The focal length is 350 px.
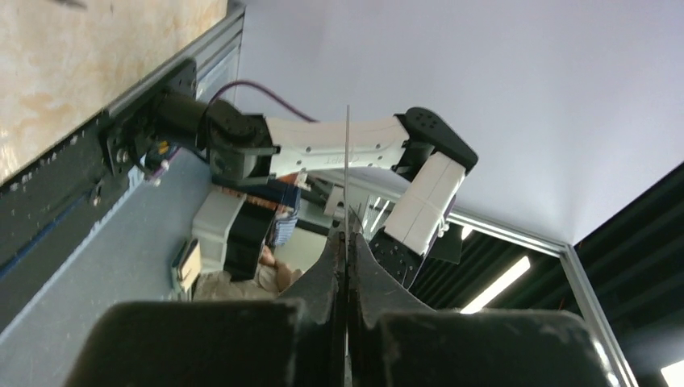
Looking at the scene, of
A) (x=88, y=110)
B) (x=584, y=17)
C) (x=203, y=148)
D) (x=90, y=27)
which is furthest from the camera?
(x=584, y=17)

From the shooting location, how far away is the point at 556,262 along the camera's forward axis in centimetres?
259.6

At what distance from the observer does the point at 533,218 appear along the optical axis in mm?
874

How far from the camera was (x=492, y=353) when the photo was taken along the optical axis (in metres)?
0.030

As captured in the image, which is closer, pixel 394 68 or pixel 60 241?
pixel 60 241

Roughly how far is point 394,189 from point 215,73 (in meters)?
0.488

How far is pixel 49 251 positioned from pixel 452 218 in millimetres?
773

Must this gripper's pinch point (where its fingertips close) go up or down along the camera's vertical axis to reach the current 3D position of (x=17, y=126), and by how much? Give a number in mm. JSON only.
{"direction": "up", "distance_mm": 68}

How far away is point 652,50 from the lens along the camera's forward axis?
595mm

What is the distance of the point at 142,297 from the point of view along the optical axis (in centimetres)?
58.0

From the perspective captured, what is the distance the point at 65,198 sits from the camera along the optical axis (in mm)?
319

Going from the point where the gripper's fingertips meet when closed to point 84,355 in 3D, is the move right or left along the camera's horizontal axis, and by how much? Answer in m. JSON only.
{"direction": "left", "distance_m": 0.023}

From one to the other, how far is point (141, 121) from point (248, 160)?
12.6 centimetres

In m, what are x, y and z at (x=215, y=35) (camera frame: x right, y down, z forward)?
(-0.209, -0.251, 0.547)

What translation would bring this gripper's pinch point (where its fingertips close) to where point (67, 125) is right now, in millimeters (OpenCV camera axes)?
(-241, -78, 146)

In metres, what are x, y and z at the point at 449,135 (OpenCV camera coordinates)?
(0.147, -0.083, 0.501)

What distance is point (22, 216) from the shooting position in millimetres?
276

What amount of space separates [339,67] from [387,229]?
426 millimetres

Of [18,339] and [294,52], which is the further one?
[294,52]

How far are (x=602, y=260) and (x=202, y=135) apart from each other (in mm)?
2681

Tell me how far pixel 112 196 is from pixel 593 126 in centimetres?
83.6

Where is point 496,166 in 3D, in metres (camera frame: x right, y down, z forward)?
(0.339, -0.062, 0.792)

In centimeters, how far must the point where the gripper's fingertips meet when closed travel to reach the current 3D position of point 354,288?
6.2

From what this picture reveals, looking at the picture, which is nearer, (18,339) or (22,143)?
(22,143)

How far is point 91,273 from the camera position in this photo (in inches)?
15.84

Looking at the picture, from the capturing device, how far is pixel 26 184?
0.885 ft

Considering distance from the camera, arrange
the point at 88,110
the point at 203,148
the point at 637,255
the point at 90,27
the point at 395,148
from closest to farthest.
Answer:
the point at 90,27 → the point at 88,110 → the point at 203,148 → the point at 395,148 → the point at 637,255
